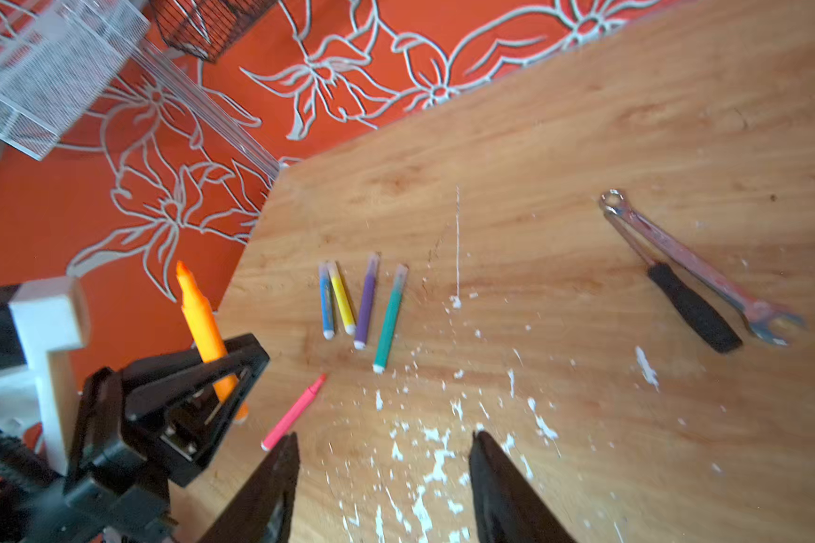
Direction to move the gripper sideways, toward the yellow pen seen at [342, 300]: left.
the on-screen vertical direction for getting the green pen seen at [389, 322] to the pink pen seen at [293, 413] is down
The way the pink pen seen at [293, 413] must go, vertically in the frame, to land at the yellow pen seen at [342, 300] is up.
